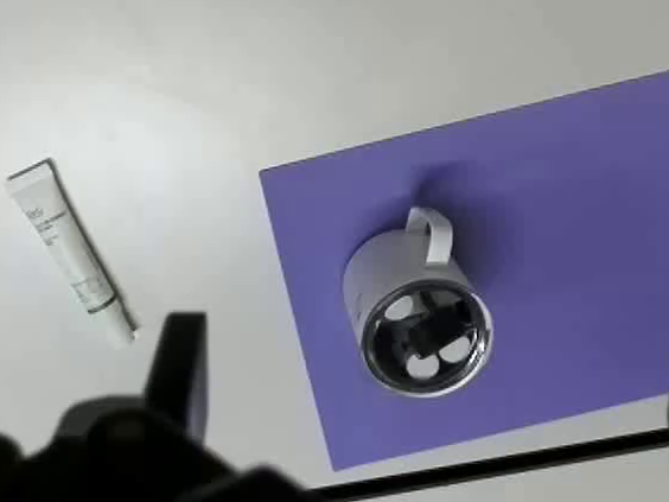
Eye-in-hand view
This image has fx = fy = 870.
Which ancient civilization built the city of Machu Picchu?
The Inca
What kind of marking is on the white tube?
Small dark printed text
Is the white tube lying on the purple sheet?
No, the tube is lying on the pale surface to the left of the sheet.
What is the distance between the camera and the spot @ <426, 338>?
about 22.4 inches
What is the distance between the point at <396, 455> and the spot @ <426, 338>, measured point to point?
about 7.0 inches
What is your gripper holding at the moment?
Nothing
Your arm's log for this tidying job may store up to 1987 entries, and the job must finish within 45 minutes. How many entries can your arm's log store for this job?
The log can store up to 1987 entries.
